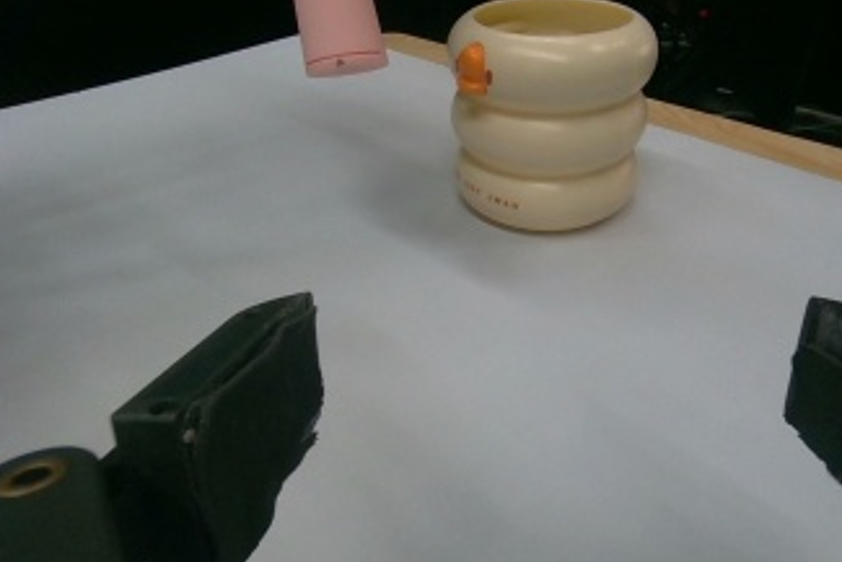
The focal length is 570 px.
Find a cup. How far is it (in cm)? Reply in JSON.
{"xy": [550, 117], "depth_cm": 26.0}
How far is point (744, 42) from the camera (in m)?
1.758
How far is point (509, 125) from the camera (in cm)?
26.3
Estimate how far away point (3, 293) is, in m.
0.268
